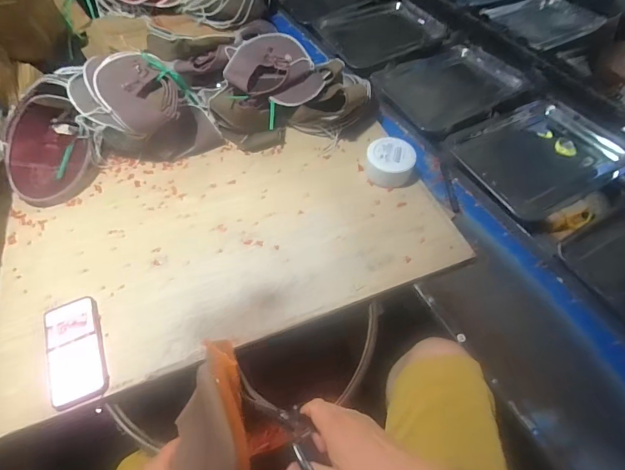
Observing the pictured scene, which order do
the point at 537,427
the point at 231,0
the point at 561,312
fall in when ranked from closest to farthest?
the point at 537,427 → the point at 561,312 → the point at 231,0

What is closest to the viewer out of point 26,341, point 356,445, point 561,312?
point 356,445

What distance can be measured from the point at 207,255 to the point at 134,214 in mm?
187

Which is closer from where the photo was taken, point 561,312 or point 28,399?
point 28,399

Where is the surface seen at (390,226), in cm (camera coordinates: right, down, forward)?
(16.0, -1.7, 74.8)

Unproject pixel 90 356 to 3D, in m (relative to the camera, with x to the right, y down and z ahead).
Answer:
(-0.351, 0.191, 0.576)

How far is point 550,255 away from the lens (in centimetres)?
73.9

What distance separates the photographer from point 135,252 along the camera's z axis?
27.26 inches

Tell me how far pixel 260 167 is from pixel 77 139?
1.282 ft

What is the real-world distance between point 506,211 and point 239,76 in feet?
2.127

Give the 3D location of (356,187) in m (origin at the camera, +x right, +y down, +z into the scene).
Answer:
(0.096, -0.105, 0.803)

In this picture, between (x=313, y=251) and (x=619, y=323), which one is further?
(x=619, y=323)

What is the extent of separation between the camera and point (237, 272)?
669 millimetres

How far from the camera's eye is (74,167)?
30.14 inches

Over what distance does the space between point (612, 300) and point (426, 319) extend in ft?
1.741

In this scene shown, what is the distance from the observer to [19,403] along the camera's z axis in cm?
57.3

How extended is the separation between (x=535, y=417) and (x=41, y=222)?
3.150 feet

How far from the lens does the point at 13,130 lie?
78.0 cm

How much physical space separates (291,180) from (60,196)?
48.1cm

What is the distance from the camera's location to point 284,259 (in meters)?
0.688

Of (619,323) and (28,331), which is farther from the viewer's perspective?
(619,323)

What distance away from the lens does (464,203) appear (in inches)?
32.17

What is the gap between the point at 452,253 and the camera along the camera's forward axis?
2.327ft
